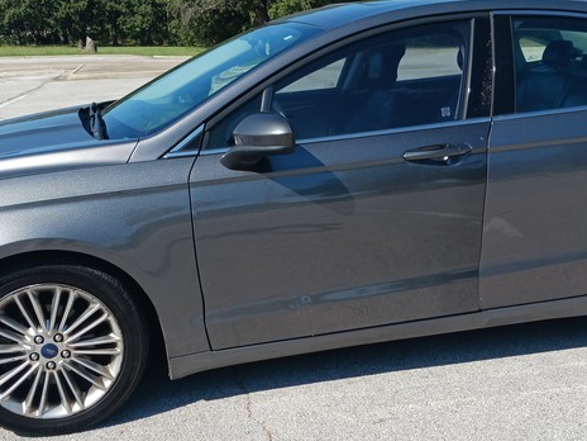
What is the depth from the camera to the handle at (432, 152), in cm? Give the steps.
Opposite edges: (402, 155), (471, 152)
True span across the line of sight ~ 24.8 cm
Span in pixels = sqrt((471 - 402)**2 + (155 - 152)**2) = 69 px
Focal length ~ 790 px
Distance = focal length * true span / span in pixels = 790 * 24.8 / 69 = 283.9 cm
